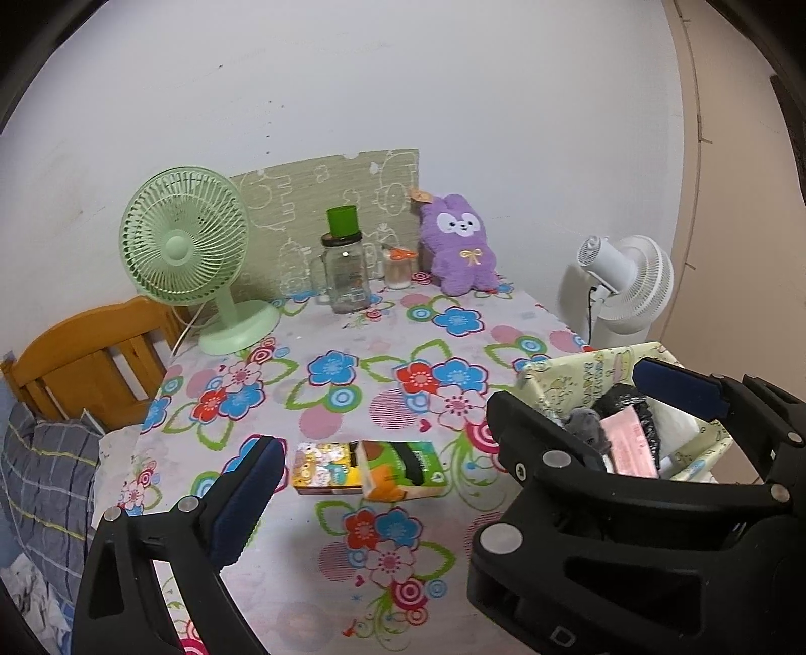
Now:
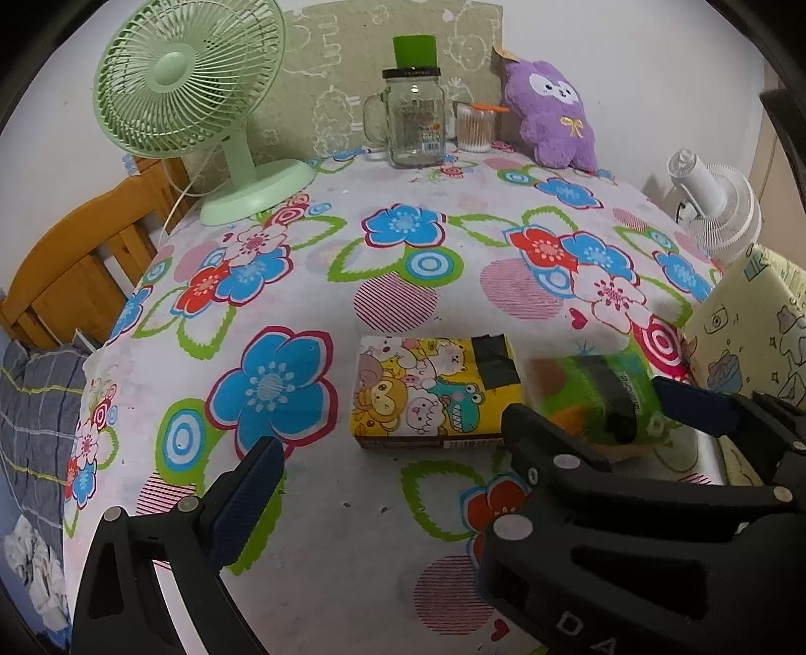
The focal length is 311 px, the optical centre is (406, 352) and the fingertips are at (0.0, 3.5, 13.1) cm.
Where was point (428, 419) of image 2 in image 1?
[324, 479]
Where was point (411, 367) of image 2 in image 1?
[319, 457]
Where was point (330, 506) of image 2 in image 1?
[283, 520]
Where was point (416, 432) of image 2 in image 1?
[319, 484]
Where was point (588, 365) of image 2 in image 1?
[398, 446]
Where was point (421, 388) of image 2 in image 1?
[322, 466]
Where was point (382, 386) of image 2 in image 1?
[305, 465]
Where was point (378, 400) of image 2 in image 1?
[303, 471]
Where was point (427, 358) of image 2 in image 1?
[327, 453]
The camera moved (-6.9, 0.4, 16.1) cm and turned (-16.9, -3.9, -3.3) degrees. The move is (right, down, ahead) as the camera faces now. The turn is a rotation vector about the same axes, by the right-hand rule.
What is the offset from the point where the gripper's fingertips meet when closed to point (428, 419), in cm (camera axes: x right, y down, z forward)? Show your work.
Match in image 1: (324, 479)
Lens distortion: too large to triangulate
Estimated depth ≈ 12.3 cm
Right of the camera = (x − centre x) × depth / focal length = (428 − 406) × 12.3 / 311 = 0.9 cm
Down from the camera = (y − centre y) × depth / focal length = (419 − 352) × 12.3 / 311 = 2.6 cm
From the fingertips = (right, down, depth) − fingertips = (0.9, 2.6, 12.3) − (0.0, 3.5, 13.1) = (0.9, -0.9, -0.8) cm
Between the fingers? yes
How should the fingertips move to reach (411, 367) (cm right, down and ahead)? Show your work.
Match in image 1: (319, 457)
Lens distortion: too large to triangulate
Estimated depth ≈ 13.8 cm
Right of the camera = (x − centre x) × depth / focal length = (411 − 406) × 13.8 / 311 = 0.2 cm
Down from the camera = (y − centre y) × depth / focal length = (367 − 352) × 13.8 / 311 = 0.7 cm
From the fingertips = (right, down, depth) − fingertips = (0.2, 0.7, 13.8) − (0.0, 3.5, 13.1) = (0.2, -2.8, 0.7) cm
Between the fingers? no
